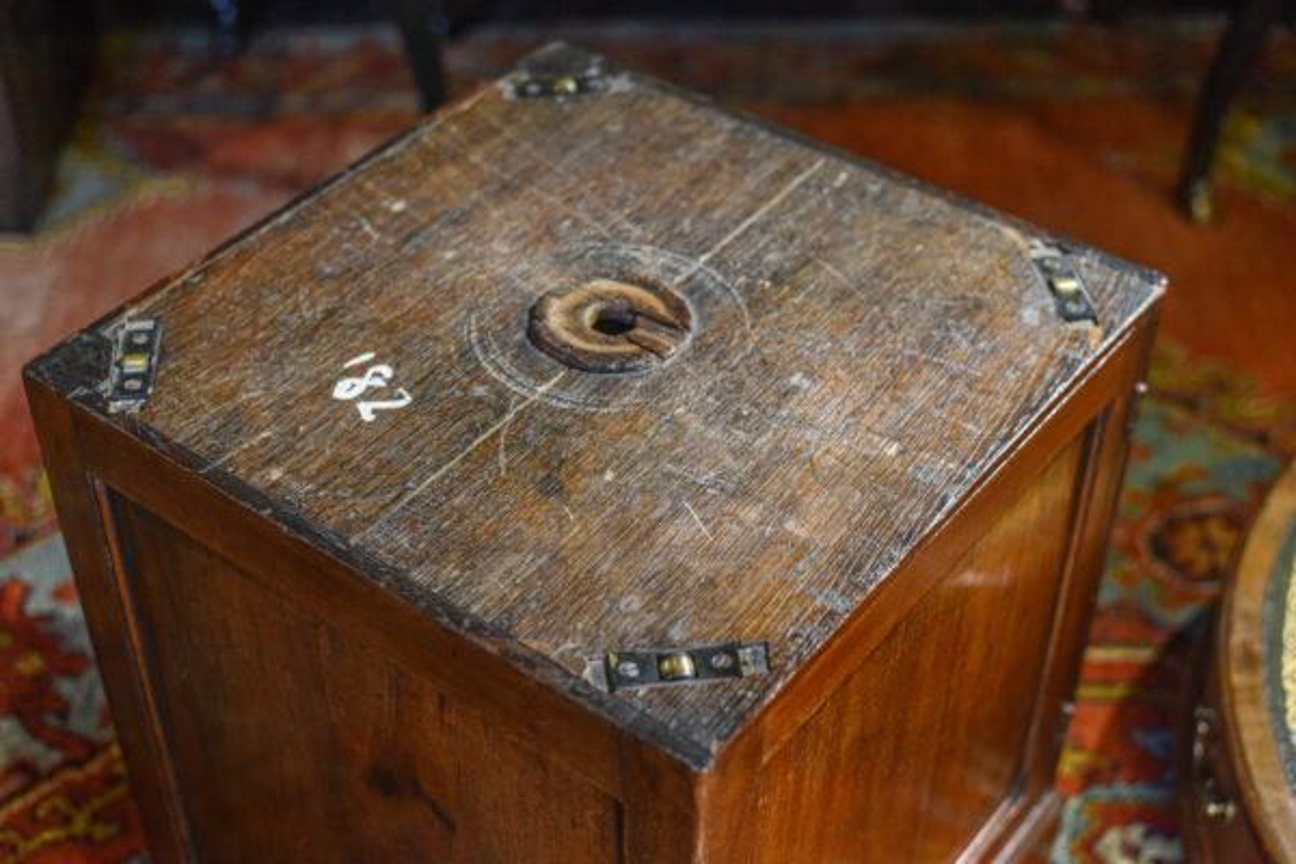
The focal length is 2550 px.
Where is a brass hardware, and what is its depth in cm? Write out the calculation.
Pixel: (677, 666)
Opposite edges: (586, 675), (767, 657)
Apparent span = √((767 − 586)² + (675 − 657)²) = 182 px
Actual span ≈ 7.9 cm
Depth = focal length × actual span ÷ apparent span = 2550 × 7.9 ÷ 182 = 110.7 cm
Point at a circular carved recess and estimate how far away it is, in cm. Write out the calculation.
Pixel: (612, 325)
Opposite edges: (528, 329), (692, 322)
Apparent span = √((692 − 528)² + (329 − 322)²) = 164 px
Actual span ≈ 8.2 cm
Depth = focal length × actual span ÷ apparent span = 2550 × 8.2 ÷ 164 = 127.5 cm
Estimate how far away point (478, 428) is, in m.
1.216
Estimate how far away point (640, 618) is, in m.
1.132
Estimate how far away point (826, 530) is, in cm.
117.3
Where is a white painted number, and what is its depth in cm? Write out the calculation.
Pixel: (370, 383)
Opposite edges: (342, 366), (407, 405)
Apparent span = √((407 − 342)² + (405 − 366)²) = 76 px
Actual span ≈ 3.7 cm
Depth = focal length × actual span ÷ apparent span = 2550 × 3.7 ÷ 76 = 124.1 cm
